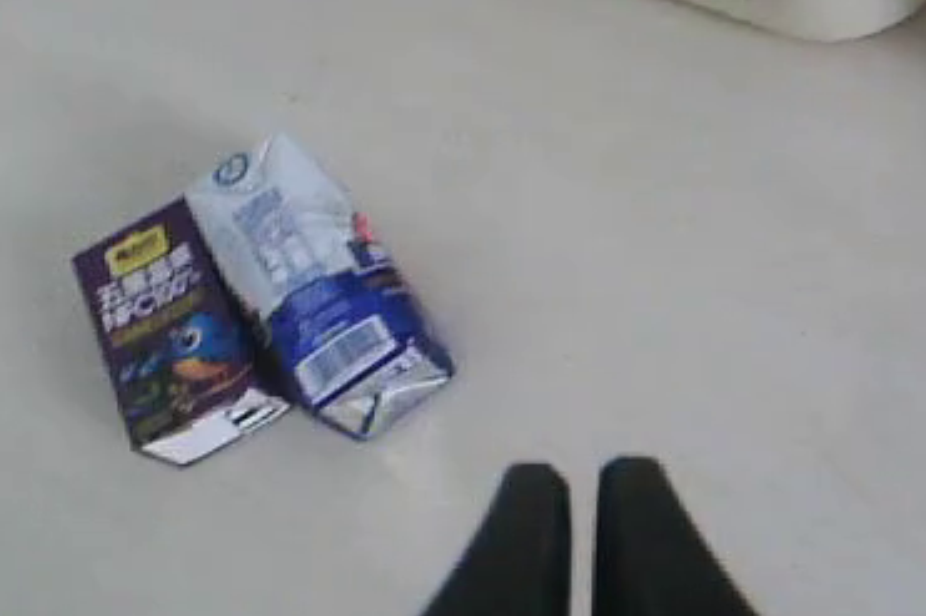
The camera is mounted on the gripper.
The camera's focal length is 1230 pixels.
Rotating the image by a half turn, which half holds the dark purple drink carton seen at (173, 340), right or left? right
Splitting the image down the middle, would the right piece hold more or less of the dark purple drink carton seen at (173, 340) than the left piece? less
